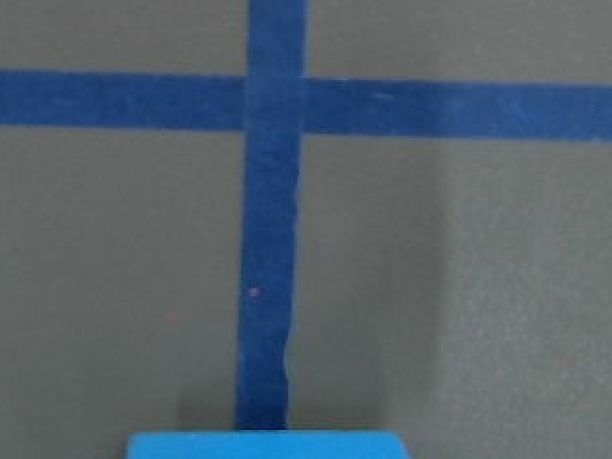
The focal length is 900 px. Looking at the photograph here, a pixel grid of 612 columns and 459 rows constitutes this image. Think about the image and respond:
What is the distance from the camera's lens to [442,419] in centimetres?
17.6

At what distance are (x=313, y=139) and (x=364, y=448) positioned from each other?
53 millimetres

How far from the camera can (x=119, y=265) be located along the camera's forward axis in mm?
162

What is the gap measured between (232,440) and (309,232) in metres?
0.038

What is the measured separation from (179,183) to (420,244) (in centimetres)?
4.4

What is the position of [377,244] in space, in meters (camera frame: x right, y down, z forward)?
(0.013, 0.002, 0.165)

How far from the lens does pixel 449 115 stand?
15.9 centimetres

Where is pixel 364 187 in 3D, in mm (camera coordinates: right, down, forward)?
(10, -8, 162)

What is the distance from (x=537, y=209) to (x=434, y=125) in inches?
0.95

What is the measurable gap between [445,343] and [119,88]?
75 mm

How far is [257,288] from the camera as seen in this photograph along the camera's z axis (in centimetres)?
16.6

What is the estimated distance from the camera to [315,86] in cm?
15.6

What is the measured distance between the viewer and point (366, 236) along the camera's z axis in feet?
0.539

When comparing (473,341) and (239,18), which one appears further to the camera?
(473,341)

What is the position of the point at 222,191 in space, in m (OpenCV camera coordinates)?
(-0.015, -0.007, 0.160)

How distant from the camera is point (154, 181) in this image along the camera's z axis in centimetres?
15.8

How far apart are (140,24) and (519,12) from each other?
0.212 ft

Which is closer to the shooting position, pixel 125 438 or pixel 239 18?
pixel 239 18

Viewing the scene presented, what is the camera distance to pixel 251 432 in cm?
17.4

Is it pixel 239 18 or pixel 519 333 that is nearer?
pixel 239 18

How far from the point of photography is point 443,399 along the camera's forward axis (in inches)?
6.89
